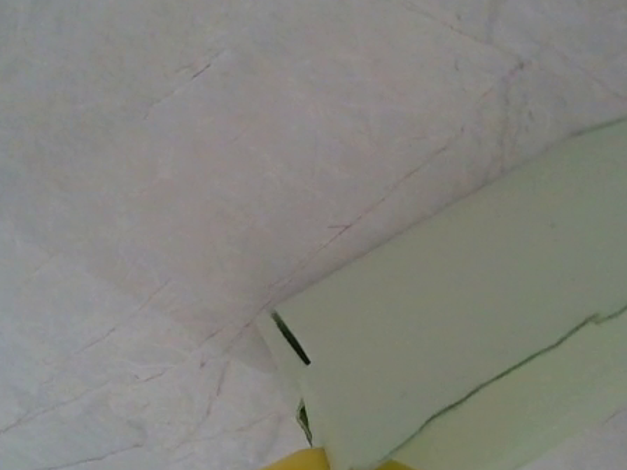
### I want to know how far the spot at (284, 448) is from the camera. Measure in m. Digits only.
0.21

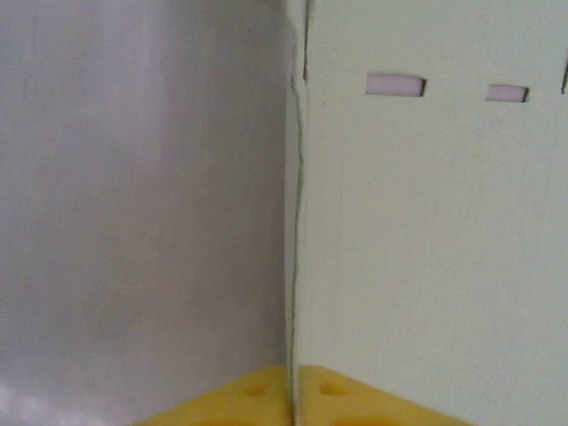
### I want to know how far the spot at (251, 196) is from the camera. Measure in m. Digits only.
0.10

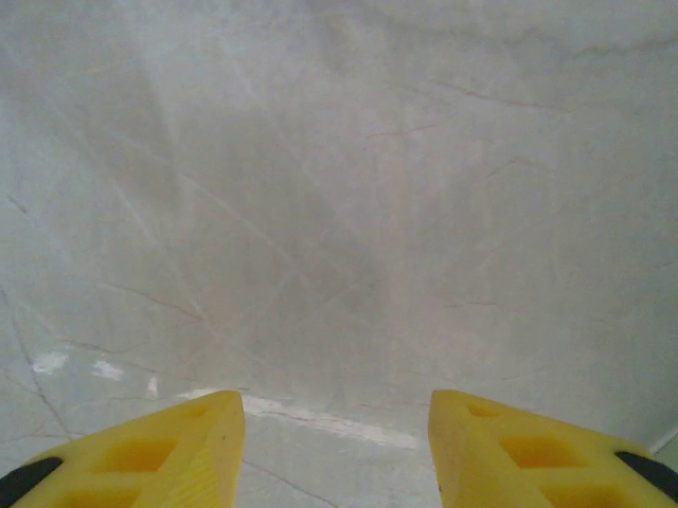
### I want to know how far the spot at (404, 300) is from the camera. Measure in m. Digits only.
0.12

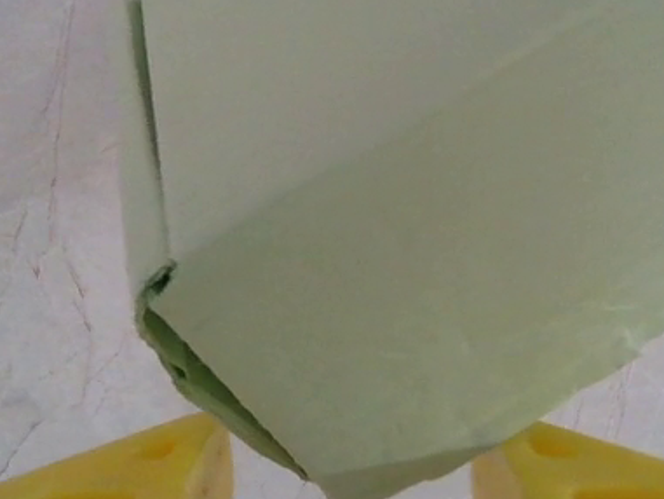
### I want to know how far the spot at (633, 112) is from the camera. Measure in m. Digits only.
0.07

